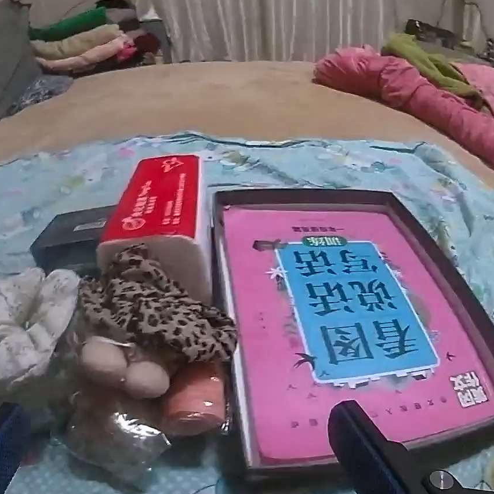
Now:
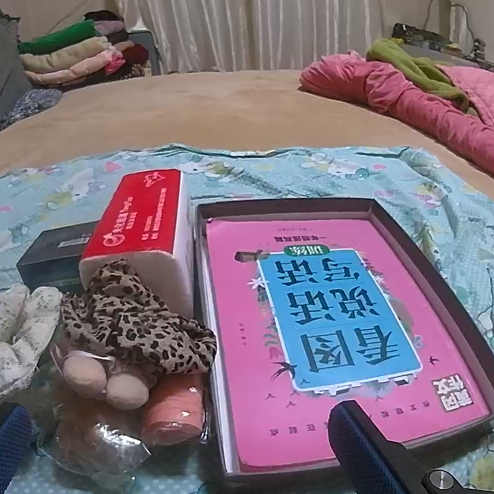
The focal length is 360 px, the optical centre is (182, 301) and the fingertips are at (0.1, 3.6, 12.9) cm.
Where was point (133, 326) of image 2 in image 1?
[155, 312]
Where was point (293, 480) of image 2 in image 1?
[314, 473]
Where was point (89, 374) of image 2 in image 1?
[109, 360]
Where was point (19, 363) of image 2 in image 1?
[35, 348]
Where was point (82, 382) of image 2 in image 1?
[100, 369]
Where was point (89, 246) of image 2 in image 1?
[107, 229]
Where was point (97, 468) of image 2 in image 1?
[114, 458]
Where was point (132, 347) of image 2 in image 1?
[154, 333]
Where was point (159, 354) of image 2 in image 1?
[182, 341]
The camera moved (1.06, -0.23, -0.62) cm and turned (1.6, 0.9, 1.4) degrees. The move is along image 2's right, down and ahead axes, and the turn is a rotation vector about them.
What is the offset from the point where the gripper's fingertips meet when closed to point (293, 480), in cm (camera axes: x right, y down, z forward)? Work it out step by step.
Same point in image 1: (314, 473)
Lens distortion: too large to triangulate
Depth by eye ≈ 18.1 cm
Right of the camera ≈ 6.4 cm
Down from the camera ≈ 10.3 cm
From the fingertips = (right, down, depth) - fingertips = (6.4, 10.3, 18.1) - (0.1, 3.6, 12.9) = (6.3, 6.7, 5.2) cm
Between the fingers? no
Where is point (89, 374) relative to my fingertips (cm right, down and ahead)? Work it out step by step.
Same point in image 1: (109, 360)
Lens distortion: too large to triangulate
Depth by eye ≈ 18.2 cm
Right of the camera ≈ -4.9 cm
Down from the camera ≈ 3.8 cm
From the fingertips = (right, down, depth) - fingertips = (-4.9, 3.8, 18.2) - (0.1, 3.6, 12.9) = (-5.0, 0.2, 5.3) cm
Between the fingers? no
